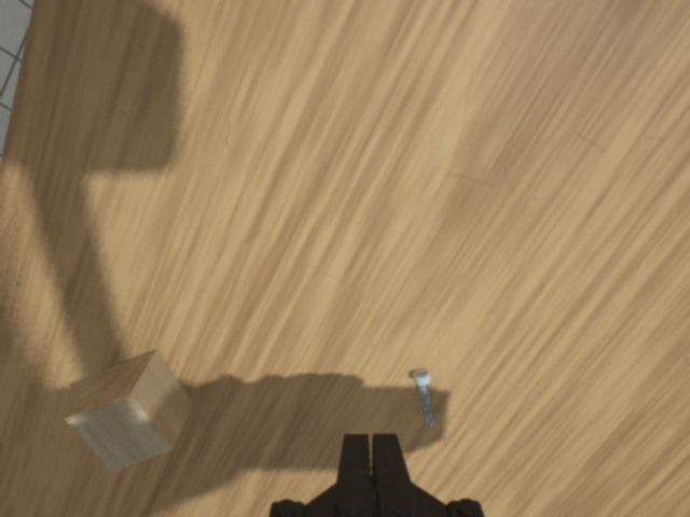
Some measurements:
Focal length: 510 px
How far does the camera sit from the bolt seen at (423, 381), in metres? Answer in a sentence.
The estimated depth of the bolt seen at (423, 381) from the camera is 0.176 m.
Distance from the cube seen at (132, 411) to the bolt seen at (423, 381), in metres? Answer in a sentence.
A straight line from the bolt seen at (423, 381) to the cube seen at (132, 411) would be 0.094 m long.
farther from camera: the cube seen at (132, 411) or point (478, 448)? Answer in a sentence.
Comparing how far the cube seen at (132, 411) and point (478, 448) are from the camera, the farther is point (478, 448).
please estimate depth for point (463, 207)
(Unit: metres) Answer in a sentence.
The distance from the camera to point (463, 207) is 0.156 m.
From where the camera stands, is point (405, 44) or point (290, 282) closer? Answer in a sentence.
Looking at point (405, 44) and point (290, 282), the camera sits closer to point (405, 44).
